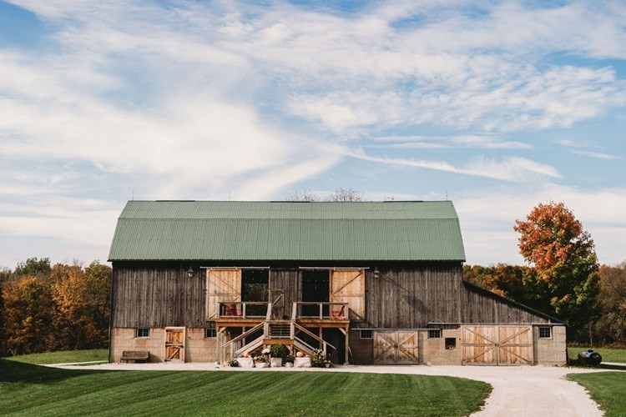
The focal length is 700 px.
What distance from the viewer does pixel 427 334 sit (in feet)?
129

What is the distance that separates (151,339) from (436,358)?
52.7 ft

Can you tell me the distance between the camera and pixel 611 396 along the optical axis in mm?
22469

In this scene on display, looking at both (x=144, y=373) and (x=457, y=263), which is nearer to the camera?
(x=144, y=373)

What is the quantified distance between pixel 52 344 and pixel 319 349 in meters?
32.3

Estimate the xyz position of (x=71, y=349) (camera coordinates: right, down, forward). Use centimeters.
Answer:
(-2124, 1244, 6159)

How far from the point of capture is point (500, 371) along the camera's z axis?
112 ft

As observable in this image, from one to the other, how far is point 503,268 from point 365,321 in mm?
19524

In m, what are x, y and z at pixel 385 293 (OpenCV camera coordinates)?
(4.09, 4.84, 39.66)

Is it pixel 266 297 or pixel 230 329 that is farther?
pixel 266 297

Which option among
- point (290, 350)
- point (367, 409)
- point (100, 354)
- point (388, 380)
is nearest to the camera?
point (367, 409)

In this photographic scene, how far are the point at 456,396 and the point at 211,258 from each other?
2051 centimetres

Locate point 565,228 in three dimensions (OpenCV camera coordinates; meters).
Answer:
(18.39, 1.43, 51.03)

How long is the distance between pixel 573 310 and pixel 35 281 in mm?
45626

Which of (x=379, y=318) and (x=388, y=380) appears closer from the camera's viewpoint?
(x=388, y=380)

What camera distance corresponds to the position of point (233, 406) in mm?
20078

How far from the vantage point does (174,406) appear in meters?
20.2

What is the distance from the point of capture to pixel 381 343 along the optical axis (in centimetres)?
3912

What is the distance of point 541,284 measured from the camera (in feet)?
168

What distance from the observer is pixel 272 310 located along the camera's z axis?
131 feet

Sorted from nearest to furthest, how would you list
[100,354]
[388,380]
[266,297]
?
[388,380] < [100,354] < [266,297]

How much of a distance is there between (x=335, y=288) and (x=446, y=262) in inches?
255

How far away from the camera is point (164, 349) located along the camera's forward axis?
39562mm
